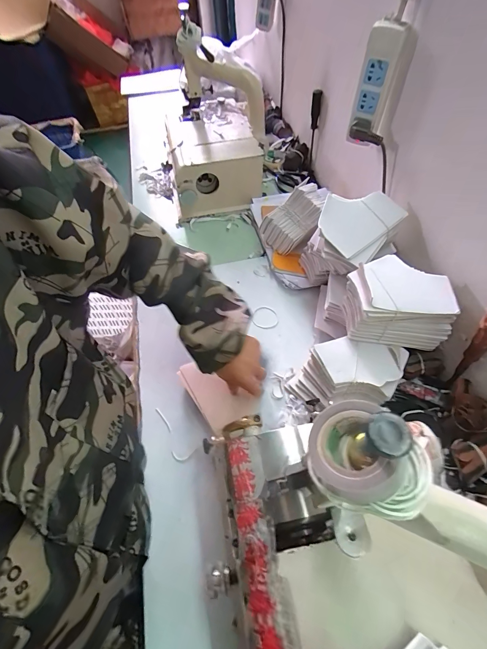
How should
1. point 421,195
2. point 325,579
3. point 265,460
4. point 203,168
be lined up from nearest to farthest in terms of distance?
1. point 325,579
2. point 265,460
3. point 421,195
4. point 203,168

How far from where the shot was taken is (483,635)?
10.97 inches

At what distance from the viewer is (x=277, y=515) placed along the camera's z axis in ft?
1.101

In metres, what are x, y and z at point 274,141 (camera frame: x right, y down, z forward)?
(0.103, -0.619, 1.046)

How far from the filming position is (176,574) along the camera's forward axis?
43.0 cm

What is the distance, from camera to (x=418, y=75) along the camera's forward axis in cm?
49.1

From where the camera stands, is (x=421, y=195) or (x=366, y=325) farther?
(x=421, y=195)

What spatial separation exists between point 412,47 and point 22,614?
2.552ft

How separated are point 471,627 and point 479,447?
24.0 centimetres

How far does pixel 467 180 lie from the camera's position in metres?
0.513

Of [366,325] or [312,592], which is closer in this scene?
[312,592]

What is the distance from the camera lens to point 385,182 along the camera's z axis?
0.613 metres

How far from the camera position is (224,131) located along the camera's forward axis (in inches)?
32.89

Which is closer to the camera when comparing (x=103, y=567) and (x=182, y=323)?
(x=103, y=567)

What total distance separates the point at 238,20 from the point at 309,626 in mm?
1827

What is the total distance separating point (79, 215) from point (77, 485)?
25.9cm

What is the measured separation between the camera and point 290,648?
0.277 metres

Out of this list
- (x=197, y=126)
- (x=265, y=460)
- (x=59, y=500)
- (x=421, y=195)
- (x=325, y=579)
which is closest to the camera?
(x=59, y=500)

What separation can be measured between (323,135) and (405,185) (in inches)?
14.20

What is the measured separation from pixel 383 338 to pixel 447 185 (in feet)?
0.960

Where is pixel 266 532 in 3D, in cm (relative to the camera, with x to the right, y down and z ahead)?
(2.5, 21.9, 32.5)

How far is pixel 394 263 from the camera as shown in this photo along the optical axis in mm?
503

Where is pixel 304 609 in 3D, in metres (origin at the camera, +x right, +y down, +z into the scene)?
(0.056, 0.266, 0.289)
